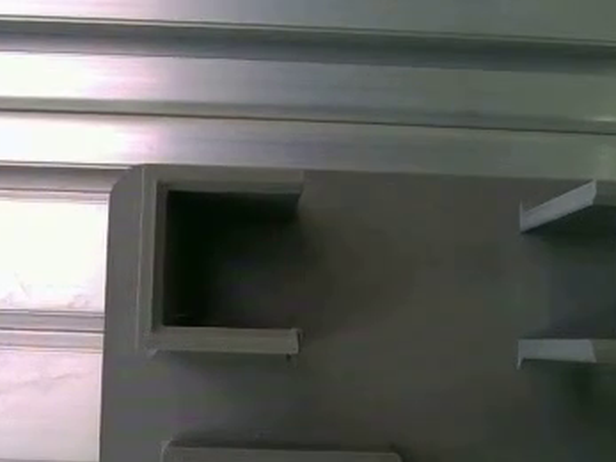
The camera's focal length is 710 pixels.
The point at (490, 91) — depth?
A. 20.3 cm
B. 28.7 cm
A.

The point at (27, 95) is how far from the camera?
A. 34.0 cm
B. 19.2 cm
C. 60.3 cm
B.

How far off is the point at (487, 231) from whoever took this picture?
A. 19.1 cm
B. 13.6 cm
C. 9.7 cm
A.

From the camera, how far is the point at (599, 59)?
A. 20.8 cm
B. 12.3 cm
A.

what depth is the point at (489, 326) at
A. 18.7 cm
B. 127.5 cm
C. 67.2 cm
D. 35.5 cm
A.

